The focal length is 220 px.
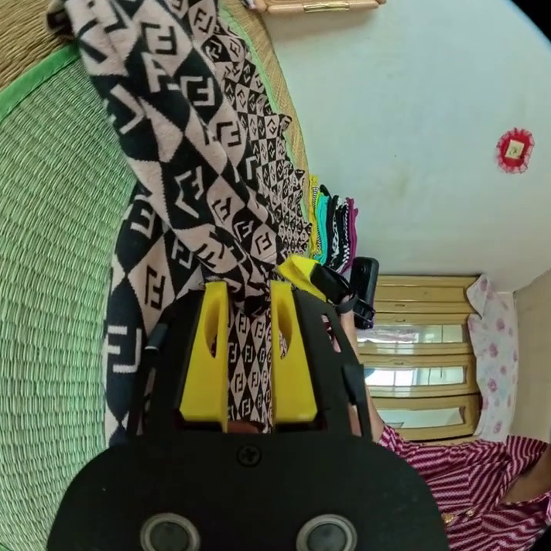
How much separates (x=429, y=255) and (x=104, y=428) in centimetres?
211.2

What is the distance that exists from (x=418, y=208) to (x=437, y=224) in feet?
0.86

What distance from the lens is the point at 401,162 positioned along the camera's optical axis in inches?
33.12

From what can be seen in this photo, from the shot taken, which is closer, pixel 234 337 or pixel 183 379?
pixel 183 379

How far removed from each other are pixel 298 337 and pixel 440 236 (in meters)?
1.76

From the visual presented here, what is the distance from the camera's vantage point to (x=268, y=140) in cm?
35.6

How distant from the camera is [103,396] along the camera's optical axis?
75 mm

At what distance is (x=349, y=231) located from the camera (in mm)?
911

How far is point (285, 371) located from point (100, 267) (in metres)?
0.10

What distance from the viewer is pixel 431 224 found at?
1236 mm

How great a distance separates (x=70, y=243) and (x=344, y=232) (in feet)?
3.09

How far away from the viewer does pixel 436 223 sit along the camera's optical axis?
1209 millimetres

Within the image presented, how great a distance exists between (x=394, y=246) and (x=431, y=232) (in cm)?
31.8

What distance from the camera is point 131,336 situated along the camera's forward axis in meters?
0.09

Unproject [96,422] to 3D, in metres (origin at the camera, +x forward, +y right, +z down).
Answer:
(0.068, -0.088, 0.072)

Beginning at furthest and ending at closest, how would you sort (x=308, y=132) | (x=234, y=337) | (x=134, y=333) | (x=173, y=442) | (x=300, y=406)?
(x=308, y=132) > (x=234, y=337) > (x=134, y=333) > (x=300, y=406) > (x=173, y=442)

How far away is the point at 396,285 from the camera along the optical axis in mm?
2060

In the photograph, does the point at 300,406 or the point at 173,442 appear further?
the point at 300,406

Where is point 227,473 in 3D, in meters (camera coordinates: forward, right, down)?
(0.038, -0.010, 0.048)

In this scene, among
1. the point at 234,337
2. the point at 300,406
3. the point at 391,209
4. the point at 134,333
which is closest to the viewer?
the point at 300,406

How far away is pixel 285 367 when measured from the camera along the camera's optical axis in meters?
0.08

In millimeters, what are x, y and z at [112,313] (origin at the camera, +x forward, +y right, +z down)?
(86, -79, 17)

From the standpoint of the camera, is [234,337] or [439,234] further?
[439,234]
